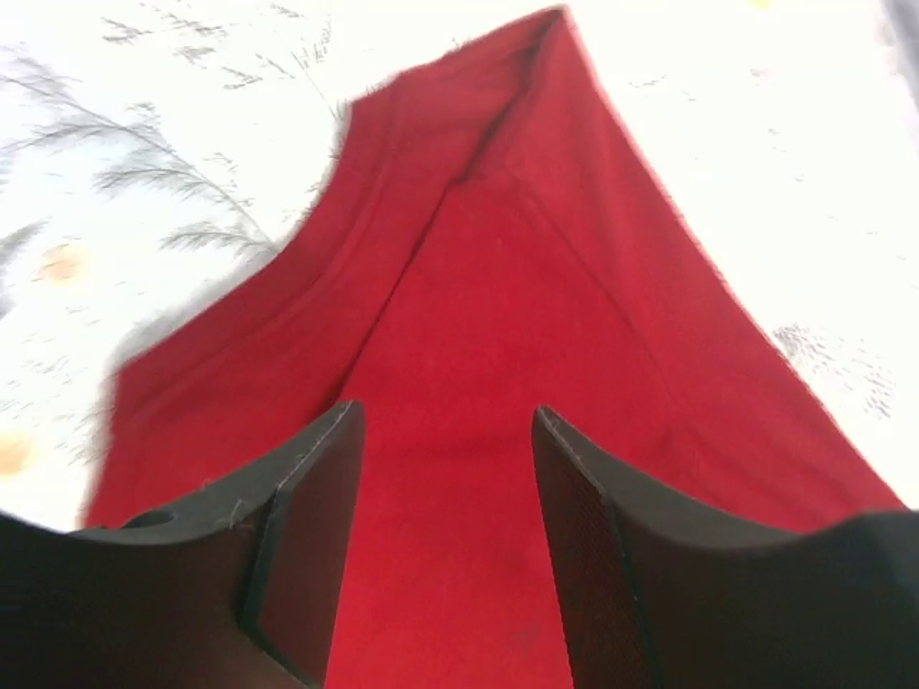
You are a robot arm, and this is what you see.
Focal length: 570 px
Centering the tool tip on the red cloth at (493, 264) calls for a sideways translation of 0.9 in right.
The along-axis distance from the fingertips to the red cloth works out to 4.9 in.
